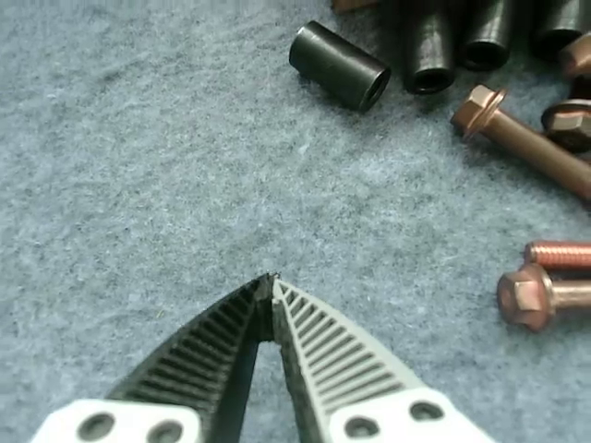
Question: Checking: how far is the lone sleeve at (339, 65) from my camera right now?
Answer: 5.7 in

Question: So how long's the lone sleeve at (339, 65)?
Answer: 1.5 in

